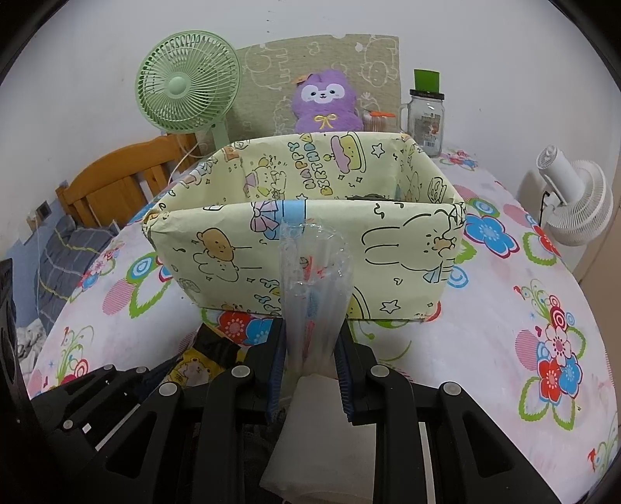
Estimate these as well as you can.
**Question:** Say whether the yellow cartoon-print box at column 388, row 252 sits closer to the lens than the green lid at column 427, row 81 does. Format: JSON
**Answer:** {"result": true}

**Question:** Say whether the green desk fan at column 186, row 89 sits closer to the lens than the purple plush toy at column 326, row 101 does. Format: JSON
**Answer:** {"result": true}

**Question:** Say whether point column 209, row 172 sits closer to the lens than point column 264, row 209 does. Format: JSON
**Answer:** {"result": false}

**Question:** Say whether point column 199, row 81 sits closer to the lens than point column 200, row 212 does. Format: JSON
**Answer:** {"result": false}

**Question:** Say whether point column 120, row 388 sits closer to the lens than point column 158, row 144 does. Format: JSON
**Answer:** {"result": true}

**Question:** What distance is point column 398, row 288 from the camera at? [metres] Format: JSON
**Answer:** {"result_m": 0.136}

